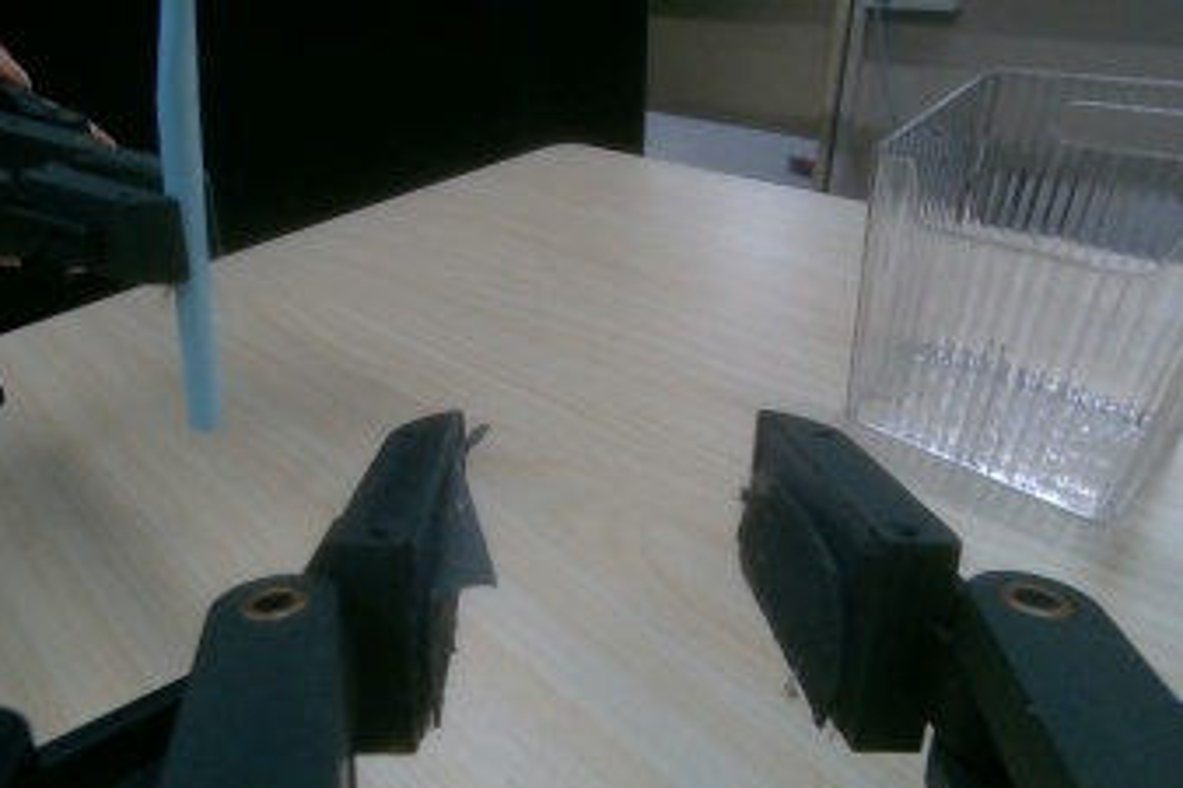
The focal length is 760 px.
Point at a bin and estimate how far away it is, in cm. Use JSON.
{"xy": [1069, 264], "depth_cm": 21.6}
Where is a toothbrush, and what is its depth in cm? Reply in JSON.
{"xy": [197, 348], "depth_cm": 21.2}
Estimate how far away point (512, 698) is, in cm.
21.2
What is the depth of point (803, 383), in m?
0.328
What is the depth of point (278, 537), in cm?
27.3
